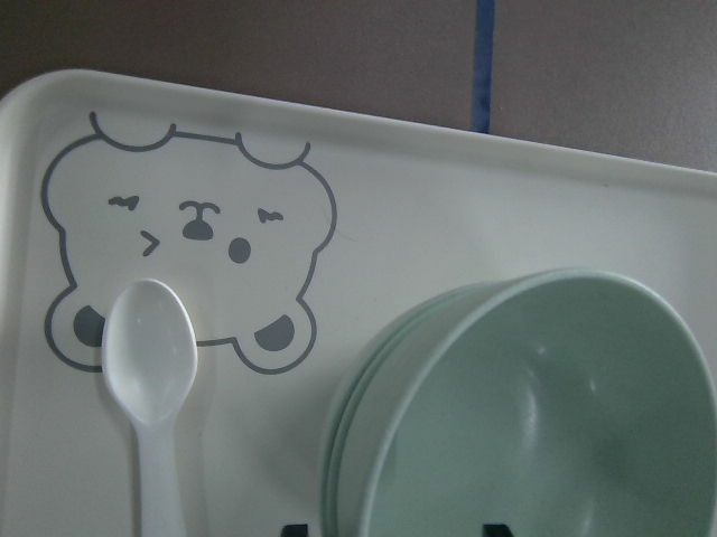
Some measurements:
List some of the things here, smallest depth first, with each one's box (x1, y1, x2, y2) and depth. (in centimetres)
1. white plastic spoon: [102, 280, 197, 537], 19.7 cm
2. white tray: [0, 72, 717, 537], 22.1 cm

